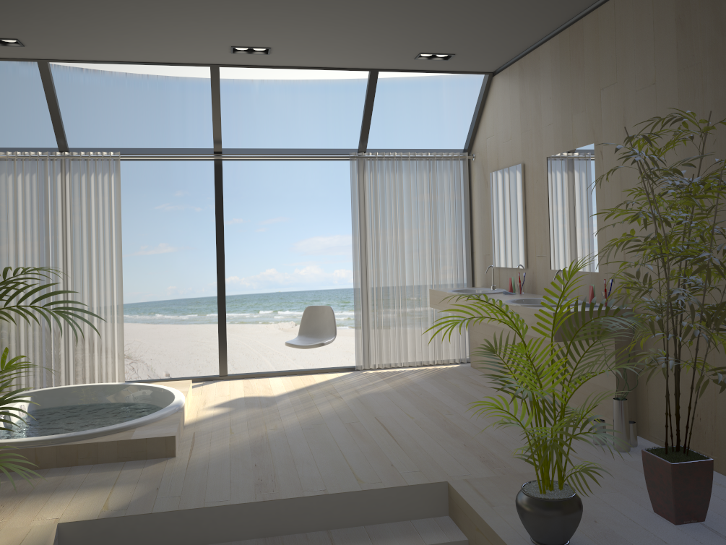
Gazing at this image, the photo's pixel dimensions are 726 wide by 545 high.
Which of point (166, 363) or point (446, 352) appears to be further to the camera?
point (166, 363)

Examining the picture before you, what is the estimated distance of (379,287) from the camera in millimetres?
6148

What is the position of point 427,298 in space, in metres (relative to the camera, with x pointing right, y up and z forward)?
(0.63, -0.25, 6.24)

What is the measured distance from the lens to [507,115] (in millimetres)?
5514

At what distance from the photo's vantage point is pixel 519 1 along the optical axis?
159 inches

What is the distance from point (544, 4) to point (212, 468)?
3524 mm

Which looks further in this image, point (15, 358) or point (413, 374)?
point (413, 374)

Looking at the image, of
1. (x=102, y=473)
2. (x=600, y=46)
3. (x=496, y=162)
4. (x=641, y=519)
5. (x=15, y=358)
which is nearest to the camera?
(x=15, y=358)

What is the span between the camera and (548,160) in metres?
4.86

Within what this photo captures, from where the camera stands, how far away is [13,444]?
3.65 metres

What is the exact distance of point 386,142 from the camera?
53.4ft

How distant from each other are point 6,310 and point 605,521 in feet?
16.3

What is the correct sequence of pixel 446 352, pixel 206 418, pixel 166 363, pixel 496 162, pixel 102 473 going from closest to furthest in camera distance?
pixel 102 473
pixel 206 418
pixel 496 162
pixel 446 352
pixel 166 363

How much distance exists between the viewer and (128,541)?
2990 mm

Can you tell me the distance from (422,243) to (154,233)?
35.5ft

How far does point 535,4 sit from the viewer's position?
4107mm

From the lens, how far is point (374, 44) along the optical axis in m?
4.84

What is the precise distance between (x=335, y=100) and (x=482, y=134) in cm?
1078

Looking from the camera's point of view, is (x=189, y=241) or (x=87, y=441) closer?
(x=87, y=441)

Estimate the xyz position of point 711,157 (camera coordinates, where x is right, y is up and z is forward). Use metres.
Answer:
(1.77, 0.58, 3.22)

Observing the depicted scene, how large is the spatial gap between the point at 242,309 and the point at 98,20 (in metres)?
12.3

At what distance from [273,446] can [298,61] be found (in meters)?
3.09

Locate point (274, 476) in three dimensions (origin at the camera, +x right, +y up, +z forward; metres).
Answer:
(-0.47, -1.07, 3.44)
